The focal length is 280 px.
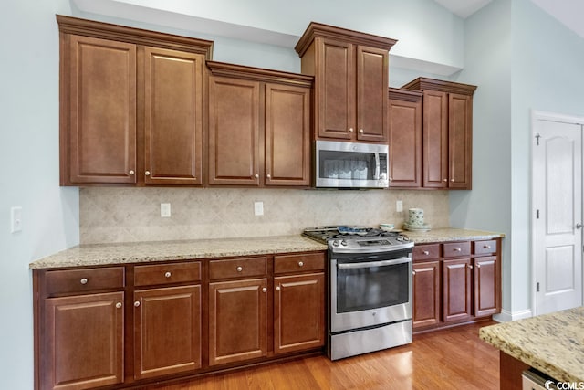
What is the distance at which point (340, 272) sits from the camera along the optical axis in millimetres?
2256

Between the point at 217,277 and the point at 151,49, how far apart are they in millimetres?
1789

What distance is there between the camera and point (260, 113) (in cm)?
244

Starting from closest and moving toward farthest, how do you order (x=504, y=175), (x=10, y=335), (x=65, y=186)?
(x=10, y=335) < (x=65, y=186) < (x=504, y=175)

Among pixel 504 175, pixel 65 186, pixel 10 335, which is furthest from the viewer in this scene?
pixel 504 175

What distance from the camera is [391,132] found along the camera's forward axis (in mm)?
2934

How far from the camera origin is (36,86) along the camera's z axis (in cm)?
173

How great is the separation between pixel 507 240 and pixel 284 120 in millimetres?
2596

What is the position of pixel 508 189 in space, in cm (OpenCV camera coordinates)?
(223, -6, 288)

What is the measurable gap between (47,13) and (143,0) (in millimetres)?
700

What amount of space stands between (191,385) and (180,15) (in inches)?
115

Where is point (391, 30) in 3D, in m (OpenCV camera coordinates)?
(1.10, -1.82, 3.09)

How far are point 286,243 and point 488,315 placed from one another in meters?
2.35

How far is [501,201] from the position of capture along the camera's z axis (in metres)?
2.95

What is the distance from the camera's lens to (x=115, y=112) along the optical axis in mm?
2078

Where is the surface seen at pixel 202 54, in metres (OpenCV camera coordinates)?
(-0.72, -1.13, 2.25)

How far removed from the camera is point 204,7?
7.96ft

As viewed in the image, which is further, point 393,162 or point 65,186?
point 393,162

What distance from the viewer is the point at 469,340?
2590 mm

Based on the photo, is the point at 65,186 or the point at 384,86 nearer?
the point at 65,186

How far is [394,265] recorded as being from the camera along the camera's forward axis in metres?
2.43

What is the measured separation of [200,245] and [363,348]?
160 centimetres
